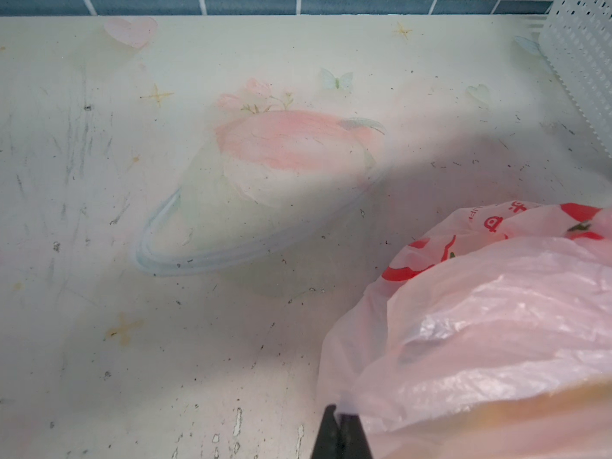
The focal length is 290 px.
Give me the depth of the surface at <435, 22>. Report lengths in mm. roughly 427 mm
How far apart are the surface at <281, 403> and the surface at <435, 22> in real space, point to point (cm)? roughly 50.8 cm
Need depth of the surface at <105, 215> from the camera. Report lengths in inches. roughly 10.6 in
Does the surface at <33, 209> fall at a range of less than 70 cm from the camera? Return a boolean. true
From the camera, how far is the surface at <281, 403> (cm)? roughly 21.5 cm
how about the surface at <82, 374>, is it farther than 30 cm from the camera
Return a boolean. false
